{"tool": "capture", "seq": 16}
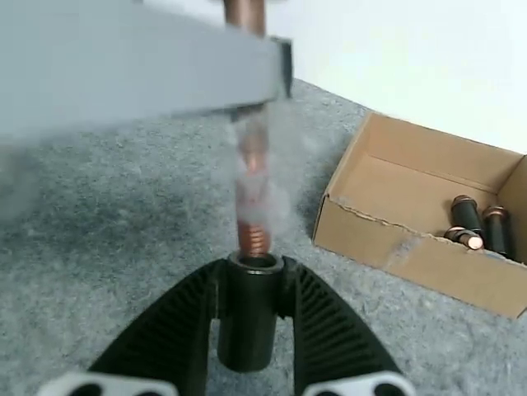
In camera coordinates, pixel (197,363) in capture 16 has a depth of 3.2 inches.
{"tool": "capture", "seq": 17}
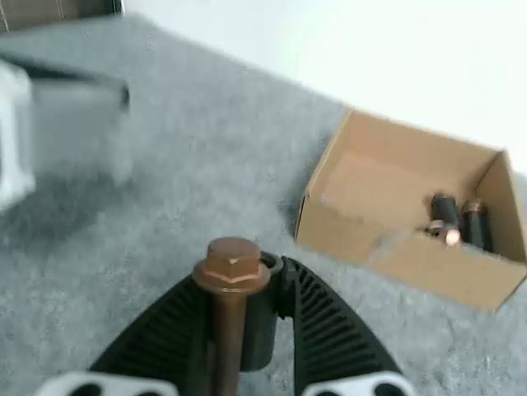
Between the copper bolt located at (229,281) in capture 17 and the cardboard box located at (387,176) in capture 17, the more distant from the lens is the cardboard box.
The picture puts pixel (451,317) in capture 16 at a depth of 9.9 inches.
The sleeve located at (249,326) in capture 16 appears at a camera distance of 4.6 inches.
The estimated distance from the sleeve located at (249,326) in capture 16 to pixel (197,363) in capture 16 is 1.5 inches.
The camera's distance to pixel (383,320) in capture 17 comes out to 9.6 inches.
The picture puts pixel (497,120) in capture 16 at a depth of 16.0 inches.
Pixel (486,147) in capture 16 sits 13.4 inches from the camera.
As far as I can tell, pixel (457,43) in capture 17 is 15.4 inches from the camera.
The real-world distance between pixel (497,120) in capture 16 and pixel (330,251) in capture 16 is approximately 10.5 inches.
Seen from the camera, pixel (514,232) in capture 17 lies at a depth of 10.4 inches.
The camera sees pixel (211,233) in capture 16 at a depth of 11.3 inches.
